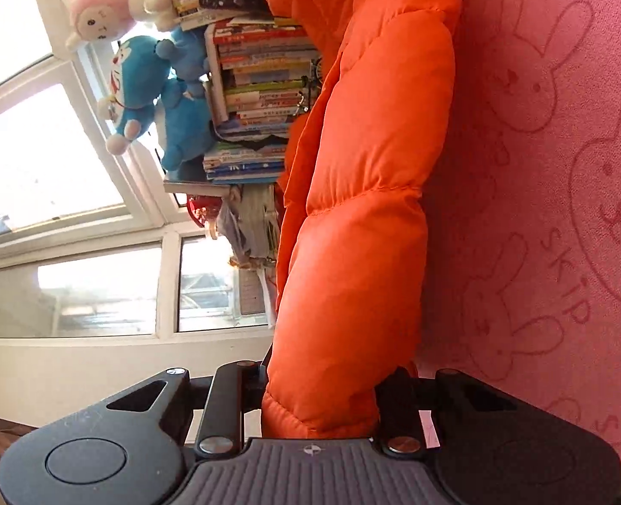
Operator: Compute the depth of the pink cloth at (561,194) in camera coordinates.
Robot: 127 mm
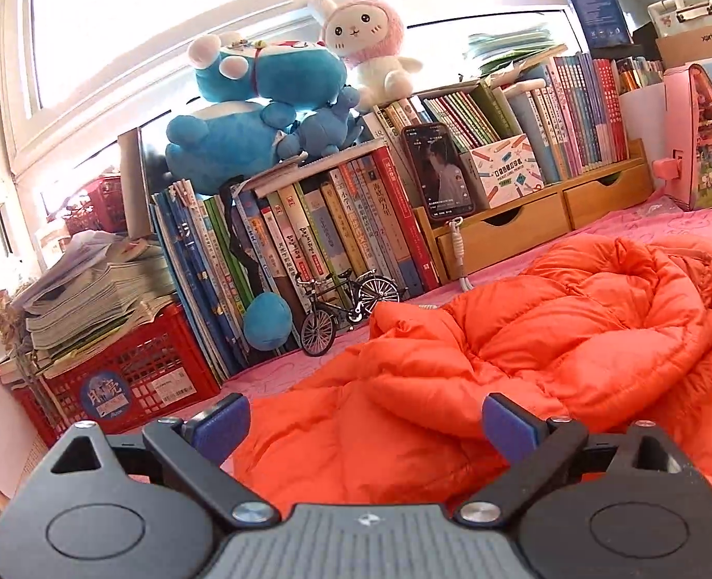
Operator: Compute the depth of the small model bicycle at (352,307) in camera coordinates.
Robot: 533 mm
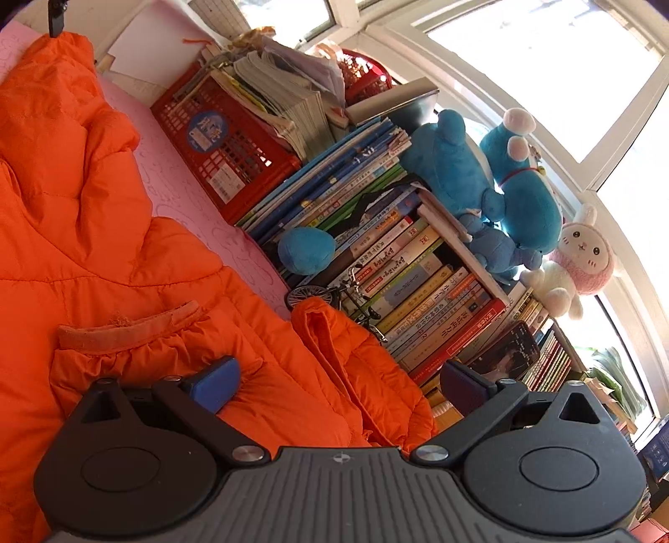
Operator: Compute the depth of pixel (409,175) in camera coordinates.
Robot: 438 mm
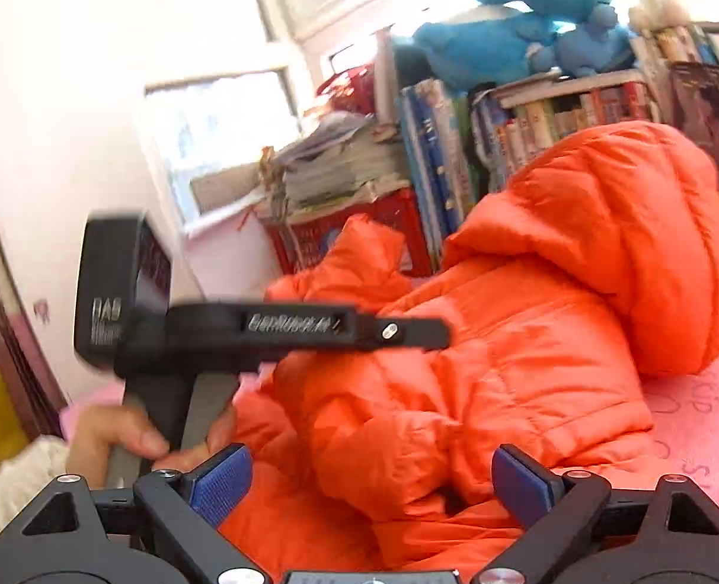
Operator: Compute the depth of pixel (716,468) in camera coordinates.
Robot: 165 mm
